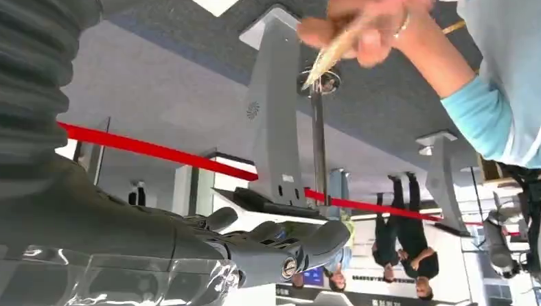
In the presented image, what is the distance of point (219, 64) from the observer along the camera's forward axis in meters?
1.983

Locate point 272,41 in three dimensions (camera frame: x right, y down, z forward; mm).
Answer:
(9, -600, 1593)

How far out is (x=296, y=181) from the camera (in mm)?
1375

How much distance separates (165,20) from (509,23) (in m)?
1.545

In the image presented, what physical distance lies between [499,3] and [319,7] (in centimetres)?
112.5

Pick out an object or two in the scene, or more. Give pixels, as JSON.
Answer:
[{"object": "thin yellowish card", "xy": [327, 53]}]

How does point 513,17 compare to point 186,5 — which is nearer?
point 513,17

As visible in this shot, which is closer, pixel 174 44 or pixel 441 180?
pixel 174 44

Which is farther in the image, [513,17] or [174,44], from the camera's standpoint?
[174,44]

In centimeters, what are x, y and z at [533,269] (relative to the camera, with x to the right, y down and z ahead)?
(133.0, 59.2, 149.5)

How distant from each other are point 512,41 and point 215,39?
152.2cm

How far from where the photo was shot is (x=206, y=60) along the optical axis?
76.28 inches

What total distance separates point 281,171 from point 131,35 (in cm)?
118.7

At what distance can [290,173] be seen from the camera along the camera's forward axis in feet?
4.482

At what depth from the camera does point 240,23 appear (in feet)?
5.390

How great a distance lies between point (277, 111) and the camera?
4.741ft

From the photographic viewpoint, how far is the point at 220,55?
1893 mm

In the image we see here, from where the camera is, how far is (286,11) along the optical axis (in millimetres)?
1555
